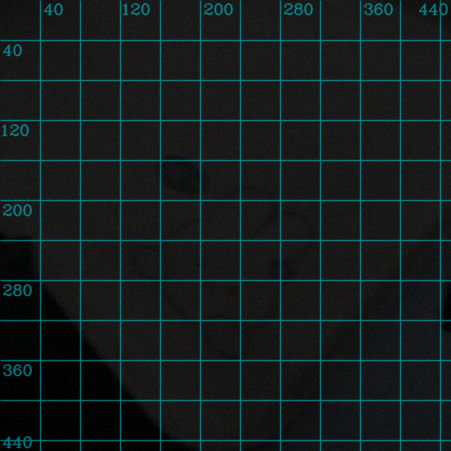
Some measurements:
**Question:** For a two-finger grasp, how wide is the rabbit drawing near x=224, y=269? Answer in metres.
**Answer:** ~0.068 metres.

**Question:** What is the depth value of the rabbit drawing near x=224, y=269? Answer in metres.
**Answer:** ~0.183 metres.

